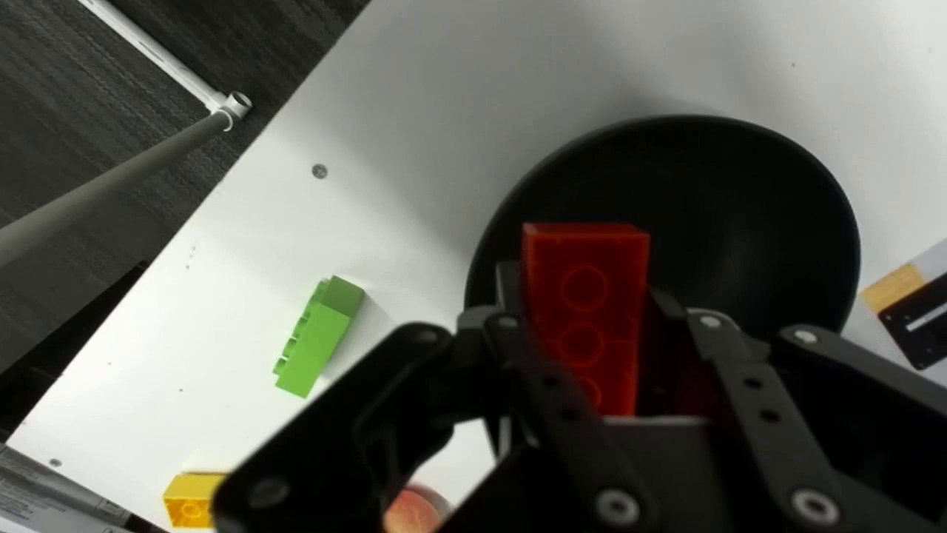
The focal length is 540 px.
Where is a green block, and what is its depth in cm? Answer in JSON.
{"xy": [336, 298], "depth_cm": 29.3}
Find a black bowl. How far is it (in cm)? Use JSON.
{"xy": [735, 198], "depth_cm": 26.8}
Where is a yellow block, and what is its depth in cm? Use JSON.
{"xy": [189, 494], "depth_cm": 36.4}
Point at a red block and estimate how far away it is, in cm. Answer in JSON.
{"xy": [583, 257], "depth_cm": 15.4}
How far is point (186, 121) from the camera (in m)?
1.022
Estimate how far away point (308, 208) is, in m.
0.292
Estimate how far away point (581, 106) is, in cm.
26.7
